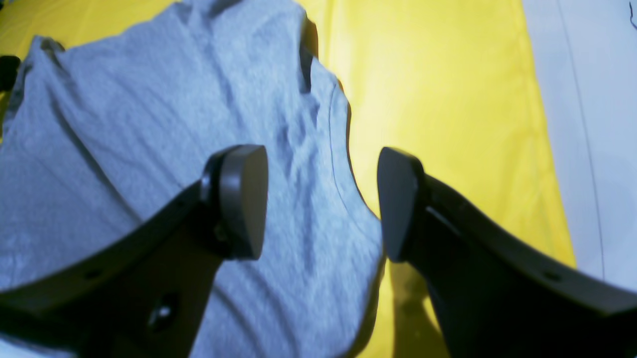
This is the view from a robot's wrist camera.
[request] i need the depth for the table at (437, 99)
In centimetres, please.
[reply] Approx. 28.6 cm
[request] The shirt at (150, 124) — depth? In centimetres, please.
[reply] Approx. 34.5 cm
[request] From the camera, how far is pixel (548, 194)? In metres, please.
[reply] Approx. 0.245 m
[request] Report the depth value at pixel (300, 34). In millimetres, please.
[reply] Approx. 323 mm
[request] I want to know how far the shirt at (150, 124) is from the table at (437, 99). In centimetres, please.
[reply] Approx. 34.4 cm
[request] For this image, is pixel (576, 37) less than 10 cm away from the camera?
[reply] No
